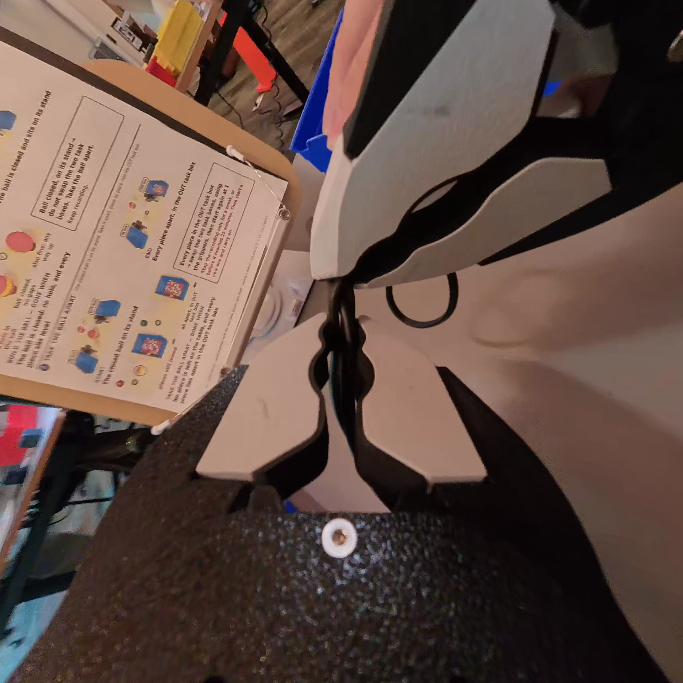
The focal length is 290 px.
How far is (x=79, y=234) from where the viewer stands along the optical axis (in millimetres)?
274

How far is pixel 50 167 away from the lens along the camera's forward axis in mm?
267

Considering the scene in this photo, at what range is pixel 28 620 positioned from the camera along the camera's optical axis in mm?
2768

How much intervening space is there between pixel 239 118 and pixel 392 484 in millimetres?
4004

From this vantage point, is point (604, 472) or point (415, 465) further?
point (604, 472)

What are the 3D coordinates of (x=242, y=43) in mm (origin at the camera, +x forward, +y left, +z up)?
(2509, 867, 2609)

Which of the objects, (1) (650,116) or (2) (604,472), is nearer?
(1) (650,116)

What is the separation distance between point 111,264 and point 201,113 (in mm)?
190

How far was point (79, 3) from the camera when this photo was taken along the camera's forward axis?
4.530 metres

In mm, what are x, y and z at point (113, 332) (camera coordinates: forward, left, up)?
(284, 226, 9)

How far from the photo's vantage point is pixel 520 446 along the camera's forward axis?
0.069 m

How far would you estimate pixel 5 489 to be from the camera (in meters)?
1.392

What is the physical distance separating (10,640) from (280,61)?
572.5 cm

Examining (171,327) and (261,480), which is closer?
(261,480)

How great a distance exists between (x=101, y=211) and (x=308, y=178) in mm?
339

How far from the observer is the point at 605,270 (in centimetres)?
21.5

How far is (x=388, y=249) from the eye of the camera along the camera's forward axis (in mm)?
108

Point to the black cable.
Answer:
(342, 354)
